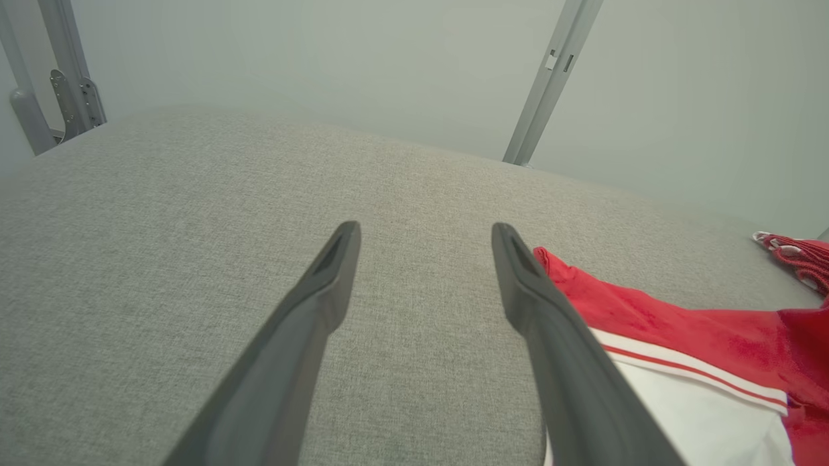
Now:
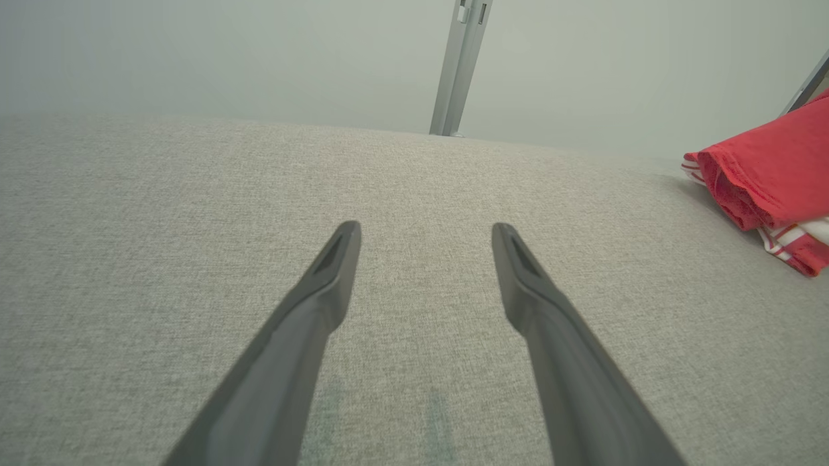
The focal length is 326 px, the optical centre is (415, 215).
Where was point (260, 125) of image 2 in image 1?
[382, 139]
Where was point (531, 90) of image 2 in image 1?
[604, 135]
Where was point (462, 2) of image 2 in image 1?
[551, 52]
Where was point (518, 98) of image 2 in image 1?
[590, 141]
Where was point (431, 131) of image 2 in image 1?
[504, 159]
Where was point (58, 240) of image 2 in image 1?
[271, 200]
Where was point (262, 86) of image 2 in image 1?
[368, 104]
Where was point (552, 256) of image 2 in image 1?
[610, 273]
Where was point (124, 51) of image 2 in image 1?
[269, 63]
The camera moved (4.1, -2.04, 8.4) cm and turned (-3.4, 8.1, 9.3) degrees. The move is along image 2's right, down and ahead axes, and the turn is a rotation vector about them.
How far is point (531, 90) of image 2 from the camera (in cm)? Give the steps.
Match in image 1: (604, 135)
Lens distortion: small
Without the rotation = (604, 135) rotated by (3.4, -8.1, -9.3) degrees = (534, 95)
Disparity in y = 95 − 90 = 5 px, too small to triangulate
Depth ≈ 72.6 cm
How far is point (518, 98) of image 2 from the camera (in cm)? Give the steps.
Match in image 1: (590, 141)
Lens distortion: small
Without the rotation = (590, 141) rotated by (3.4, -8.1, -9.3) degrees = (522, 103)
Disparity in y = 103 − 98 = 5 px, too small to triangulate
Depth ≈ 73.2 cm
